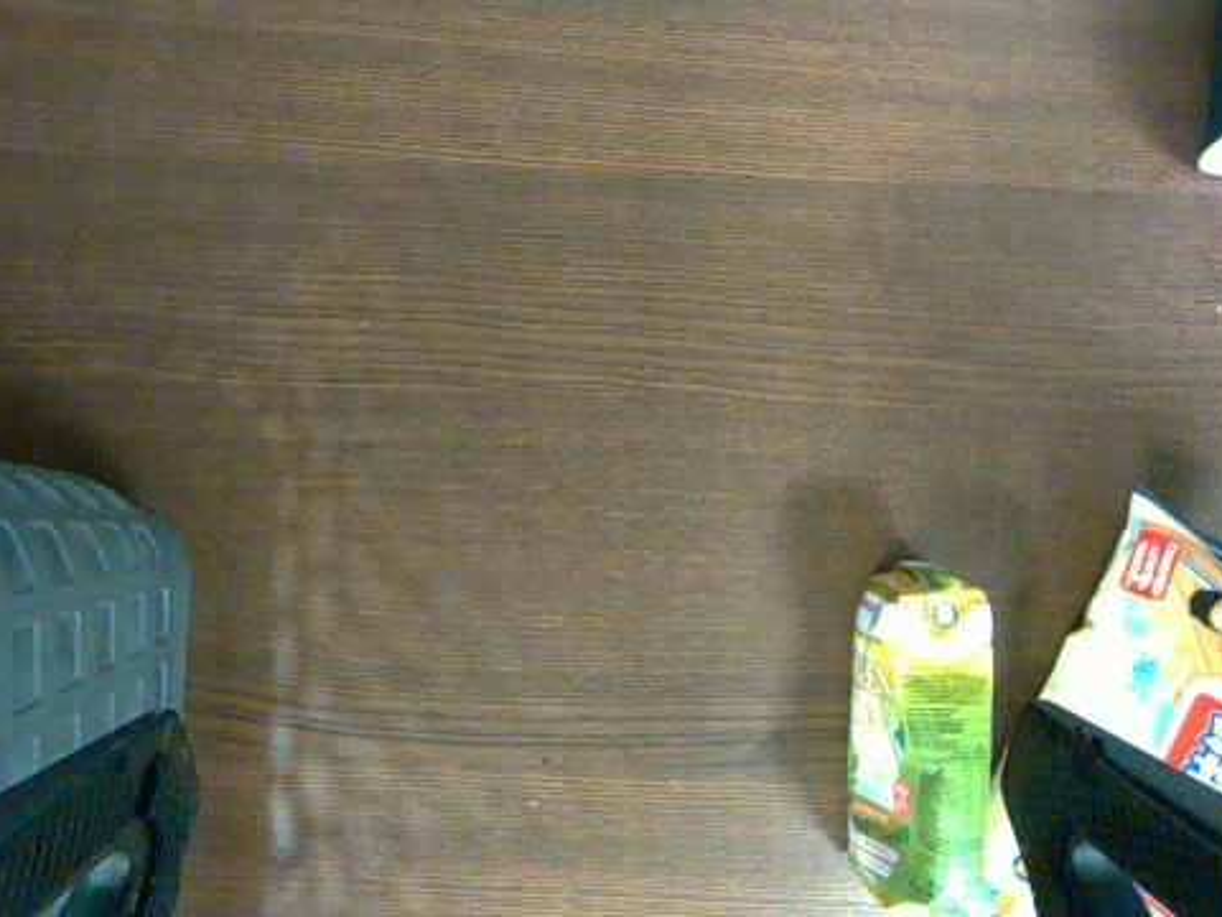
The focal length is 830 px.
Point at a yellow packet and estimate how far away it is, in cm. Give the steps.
Position in the image: (922, 661)
Edge pixels: (852, 736), (989, 740)
Span in pixels = sqrt((989 - 852)^2 + (740 - 736)^2) = 137 px
Actual span: about 5.9 cm
Depth = focal length * actual span / span in pixels = 830 * 5.9 / 137 = 35.7 cm
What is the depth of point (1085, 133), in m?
0.392
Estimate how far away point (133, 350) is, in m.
0.388
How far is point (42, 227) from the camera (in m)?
0.389
